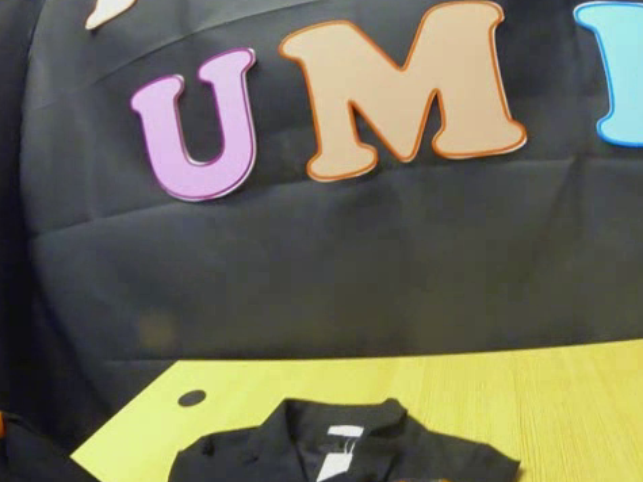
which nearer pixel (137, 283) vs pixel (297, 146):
Pixel (297, 146).
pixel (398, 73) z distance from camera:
0.684 meters.
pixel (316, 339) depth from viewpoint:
0.819 meters.
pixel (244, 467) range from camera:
0.430 meters.
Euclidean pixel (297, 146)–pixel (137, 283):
0.474 meters.
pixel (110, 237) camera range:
0.911 meters.
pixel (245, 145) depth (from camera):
0.790 meters.
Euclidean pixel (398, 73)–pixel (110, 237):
0.682 meters.
